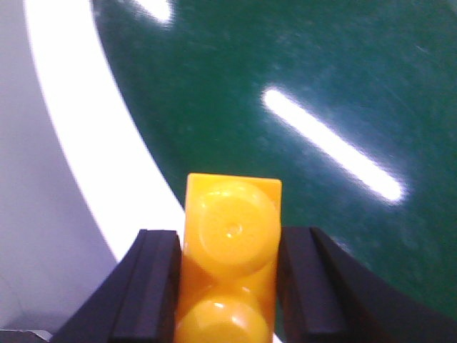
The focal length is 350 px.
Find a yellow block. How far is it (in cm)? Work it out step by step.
Location: (226, 306)
Opposite edges: (183, 257), (276, 264)
Size in pixels = sqrt((276 - 183)^2 + (264 - 257)^2) = 93 px
True size ≈ 2.9 cm
Depth = focal length * true size / size in pixels = 350 * 2.9 / 93 = 10.9 cm
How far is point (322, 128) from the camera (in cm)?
37.0
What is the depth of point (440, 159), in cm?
37.0
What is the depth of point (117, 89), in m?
0.347
